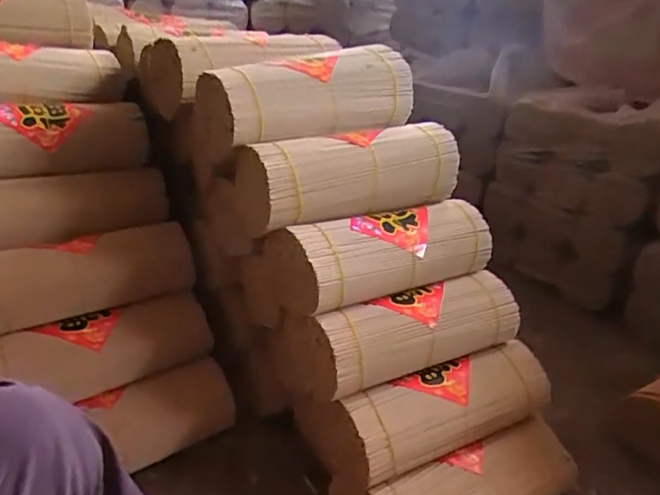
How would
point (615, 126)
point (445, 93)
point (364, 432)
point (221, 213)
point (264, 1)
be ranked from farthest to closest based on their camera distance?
point (264, 1)
point (445, 93)
point (615, 126)
point (221, 213)
point (364, 432)

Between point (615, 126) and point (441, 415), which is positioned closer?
point (441, 415)

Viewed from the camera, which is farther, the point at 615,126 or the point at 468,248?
the point at 615,126

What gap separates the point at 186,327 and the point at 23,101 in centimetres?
45.3

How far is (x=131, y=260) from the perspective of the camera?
0.84 meters

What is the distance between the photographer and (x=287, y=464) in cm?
77.1

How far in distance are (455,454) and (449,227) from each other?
0.33 metres

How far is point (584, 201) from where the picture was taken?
3.868 ft

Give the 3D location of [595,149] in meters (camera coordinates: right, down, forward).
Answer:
(0.661, -0.243, 1.273)

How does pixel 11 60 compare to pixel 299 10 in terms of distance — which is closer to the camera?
pixel 11 60

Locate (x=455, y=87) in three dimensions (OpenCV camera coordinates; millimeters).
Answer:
(376, -478, 1526)

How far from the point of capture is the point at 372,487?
0.65 metres

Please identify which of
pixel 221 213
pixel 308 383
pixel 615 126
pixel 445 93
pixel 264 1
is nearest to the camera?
pixel 308 383

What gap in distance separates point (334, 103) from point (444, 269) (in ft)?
0.98

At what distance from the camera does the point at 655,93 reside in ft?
4.10

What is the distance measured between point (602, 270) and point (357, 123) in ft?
2.52

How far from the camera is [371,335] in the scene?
0.68 metres

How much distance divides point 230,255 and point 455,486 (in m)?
0.48

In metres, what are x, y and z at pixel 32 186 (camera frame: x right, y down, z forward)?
(-0.484, -0.098, 0.832)

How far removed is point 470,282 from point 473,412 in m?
0.20

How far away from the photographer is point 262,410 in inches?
34.77

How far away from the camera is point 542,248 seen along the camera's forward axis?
1335 millimetres

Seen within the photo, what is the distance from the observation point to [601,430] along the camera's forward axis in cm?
88.8
